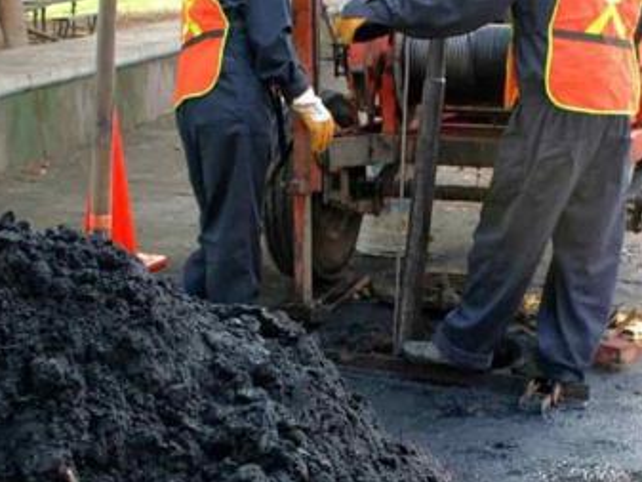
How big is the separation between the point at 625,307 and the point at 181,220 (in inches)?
106

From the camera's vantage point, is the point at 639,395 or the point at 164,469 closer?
the point at 164,469

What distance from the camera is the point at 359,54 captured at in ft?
18.7

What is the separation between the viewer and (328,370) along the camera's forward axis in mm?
3395

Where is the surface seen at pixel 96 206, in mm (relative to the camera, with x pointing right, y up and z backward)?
(-766, 119, -4881)

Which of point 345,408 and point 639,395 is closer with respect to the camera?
point 345,408

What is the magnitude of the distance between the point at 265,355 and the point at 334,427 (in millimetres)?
232

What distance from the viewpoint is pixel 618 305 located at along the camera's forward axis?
623 cm

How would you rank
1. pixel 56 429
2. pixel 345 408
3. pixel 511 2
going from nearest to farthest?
pixel 56 429 → pixel 345 408 → pixel 511 2

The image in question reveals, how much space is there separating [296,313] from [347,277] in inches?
28.5

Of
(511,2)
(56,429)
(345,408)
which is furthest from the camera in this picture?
(511,2)

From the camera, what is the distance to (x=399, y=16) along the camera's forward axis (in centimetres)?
456

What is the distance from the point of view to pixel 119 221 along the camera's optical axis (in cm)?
587

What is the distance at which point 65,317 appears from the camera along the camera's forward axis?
295 cm

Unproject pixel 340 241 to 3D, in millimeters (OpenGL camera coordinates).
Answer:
(92, 0, -6497)

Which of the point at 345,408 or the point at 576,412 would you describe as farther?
the point at 576,412

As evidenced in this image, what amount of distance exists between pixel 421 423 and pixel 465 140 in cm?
122

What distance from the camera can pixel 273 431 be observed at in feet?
9.26

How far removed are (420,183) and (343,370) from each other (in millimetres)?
810

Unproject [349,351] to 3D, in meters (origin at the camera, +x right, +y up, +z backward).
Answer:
(0.12, -0.43, -5.51)

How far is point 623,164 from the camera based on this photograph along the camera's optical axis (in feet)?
16.0

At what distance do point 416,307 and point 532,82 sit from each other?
1.11 meters

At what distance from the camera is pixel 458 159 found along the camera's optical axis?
5558mm
